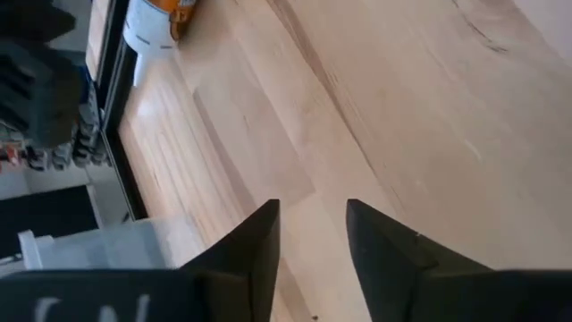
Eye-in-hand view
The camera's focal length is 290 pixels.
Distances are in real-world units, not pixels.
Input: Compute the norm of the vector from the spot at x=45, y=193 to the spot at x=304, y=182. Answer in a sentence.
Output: The straight-line distance between the spot at x=45, y=193 and the spot at x=304, y=182 is 4771 mm.
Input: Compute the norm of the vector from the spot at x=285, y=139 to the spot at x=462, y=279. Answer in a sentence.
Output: The straight-line distance between the spot at x=285, y=139 and the spot at x=462, y=279 is 171 mm.
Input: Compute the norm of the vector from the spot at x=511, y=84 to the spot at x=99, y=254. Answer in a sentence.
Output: The straight-line distance between the spot at x=511, y=84 and the spot at x=99, y=254 is 314 mm.
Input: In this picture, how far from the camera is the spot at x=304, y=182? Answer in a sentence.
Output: The spot at x=304, y=182 sits 205 mm from the camera.
